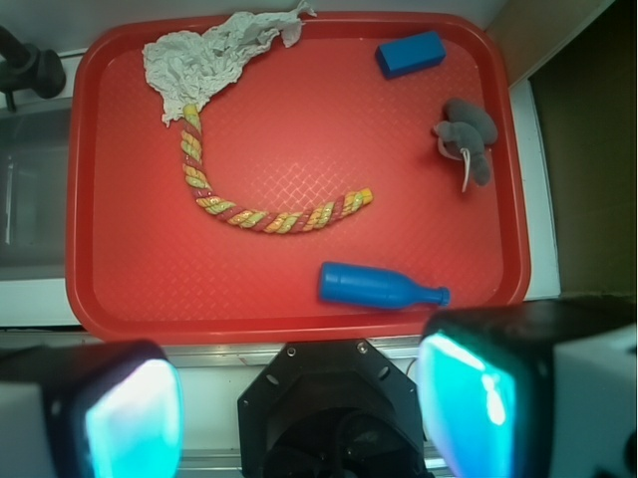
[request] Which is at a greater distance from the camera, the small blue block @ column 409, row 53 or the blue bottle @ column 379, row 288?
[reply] Depth comparison of the small blue block @ column 409, row 53 and the blue bottle @ column 379, row 288: the farther is the small blue block.
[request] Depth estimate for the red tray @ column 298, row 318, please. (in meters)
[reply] The distance from the camera to the red tray @ column 298, row 318 is 0.289m.
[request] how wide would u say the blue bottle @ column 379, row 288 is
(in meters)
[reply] The physical width of the blue bottle @ column 379, row 288 comes out to 0.032m.
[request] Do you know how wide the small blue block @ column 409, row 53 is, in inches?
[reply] The small blue block @ column 409, row 53 has a width of 1.3in.
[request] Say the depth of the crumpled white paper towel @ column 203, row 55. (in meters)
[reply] The distance from the camera to the crumpled white paper towel @ column 203, row 55 is 0.303m.
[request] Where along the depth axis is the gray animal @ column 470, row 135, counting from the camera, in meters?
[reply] The gray animal @ column 470, row 135 is at a depth of 0.290m.
